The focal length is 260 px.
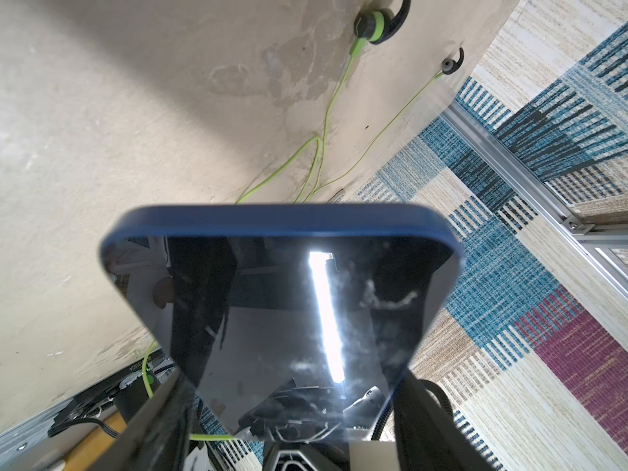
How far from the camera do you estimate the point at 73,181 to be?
97 mm

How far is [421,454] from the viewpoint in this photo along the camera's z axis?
73 mm

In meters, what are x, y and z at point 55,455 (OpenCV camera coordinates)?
(-0.513, 0.409, 0.506)

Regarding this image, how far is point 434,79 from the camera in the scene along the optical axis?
344 millimetres

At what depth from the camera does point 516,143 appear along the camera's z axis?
544mm

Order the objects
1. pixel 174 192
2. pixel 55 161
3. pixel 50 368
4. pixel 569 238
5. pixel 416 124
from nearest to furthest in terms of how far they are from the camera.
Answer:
pixel 55 161, pixel 174 192, pixel 50 368, pixel 416 124, pixel 569 238

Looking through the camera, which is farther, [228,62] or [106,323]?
[106,323]

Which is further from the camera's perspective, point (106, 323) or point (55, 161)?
point (106, 323)

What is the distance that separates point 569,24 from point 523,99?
132 millimetres

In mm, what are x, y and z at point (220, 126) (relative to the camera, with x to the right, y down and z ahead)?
(-48, -53, 131)

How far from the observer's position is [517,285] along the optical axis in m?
0.60

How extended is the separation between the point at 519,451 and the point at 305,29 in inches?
32.93

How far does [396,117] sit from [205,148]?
29.5 cm

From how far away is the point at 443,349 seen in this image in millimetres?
625

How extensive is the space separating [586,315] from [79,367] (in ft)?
2.81

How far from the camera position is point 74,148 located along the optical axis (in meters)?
0.09

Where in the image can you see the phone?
(304, 305)

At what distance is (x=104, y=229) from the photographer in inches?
5.04
